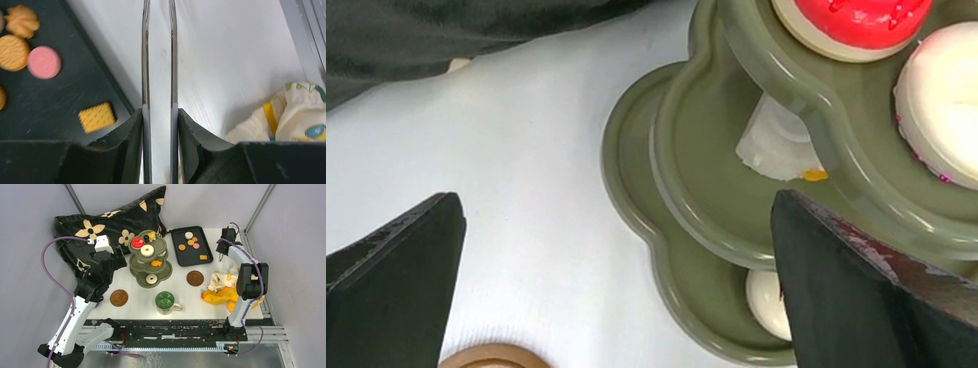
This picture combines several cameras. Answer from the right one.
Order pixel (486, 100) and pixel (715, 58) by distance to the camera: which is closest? pixel (715, 58)
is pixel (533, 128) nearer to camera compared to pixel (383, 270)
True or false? false
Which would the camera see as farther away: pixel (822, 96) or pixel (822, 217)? pixel (822, 96)
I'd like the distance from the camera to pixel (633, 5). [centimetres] approx. 50.5 cm
